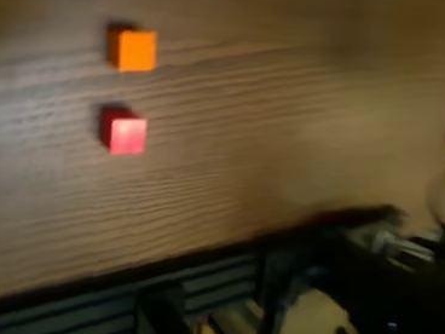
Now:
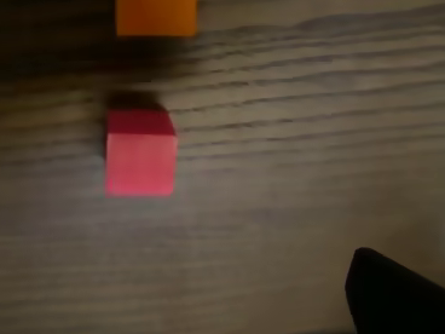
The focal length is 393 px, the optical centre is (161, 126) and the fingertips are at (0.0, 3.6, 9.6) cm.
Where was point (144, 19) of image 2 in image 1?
[132, 63]
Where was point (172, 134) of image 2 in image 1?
[144, 120]
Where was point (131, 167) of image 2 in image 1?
[125, 138]
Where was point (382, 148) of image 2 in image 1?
[241, 125]
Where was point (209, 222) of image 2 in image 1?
[156, 174]
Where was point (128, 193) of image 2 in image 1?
[120, 155]
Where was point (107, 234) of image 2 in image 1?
[100, 187]
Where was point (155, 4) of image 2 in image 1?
[137, 56]
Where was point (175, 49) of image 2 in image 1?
[137, 77]
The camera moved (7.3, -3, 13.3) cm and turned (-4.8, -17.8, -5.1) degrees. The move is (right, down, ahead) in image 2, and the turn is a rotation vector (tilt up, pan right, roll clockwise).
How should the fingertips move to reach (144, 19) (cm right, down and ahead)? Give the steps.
Match in image 1: (132, 63)
Lens distortion: small
With the camera's turn undone = (132, 63) rotated by (4.8, 17.8, 5.1) degrees = (264, 29)
Parallax in x = 264 - 144 = 120 px
Pixels from centre = 264 - 161 = 103 px
Depth = (focal length * move right - pixels from centre * move ahead) / parallax = (393 * 7.3 - 103 * 13.3) / 120 = (2868.9 - 1369.9) / 120 = 1499 / 120 = 12.5 cm
Right of the camera = (x - centre x) * depth / focal length = (144 - 161) * 12.5 / 393 = -0.5 cm
Down from the camera = (y - centre y) * depth / focal length = (19 - 126) * 12.5 / 393 = -3.4 cm
Offset = (right, down, depth) - fingertips = (-0.5, -3.4, 12.5) - (0.0, 3.6, 9.6) = (-0.5, -7.0, 2.9) cm
Between the fingers? no
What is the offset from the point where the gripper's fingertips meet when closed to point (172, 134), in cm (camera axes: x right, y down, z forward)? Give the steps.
Match in image 1: (144, 120)
Lens distortion: small
With the camera's turn undone = (144, 120) rotated by (4.8, 17.8, 5.1) degrees = (271, 90)
Parallax in x = 271 - 172 = 99 px
Pixels from centre = 271 - 161 = 110 px
Depth = (focal length * move right - pixels from centre * move ahead) / parallax = (393 * 7.3 - 110 * 13.3) / 99 = (2868.9 - 1463) / 99 = 1405.9 / 99 = 14.2 cm
Right of the camera = (x - centre x) * depth / focal length = (172 - 161) * 14.2 / 393 = 0.4 cm
Down from the camera = (y - centre y) * depth / focal length = (134 - 126) * 14.2 / 393 = 0.3 cm
Offset = (right, down, depth) - fingertips = (0.4, 0.3, 14.2) - (0.0, 3.6, 9.6) = (0.4, -3.3, 4.6) cm
Between the fingers? no
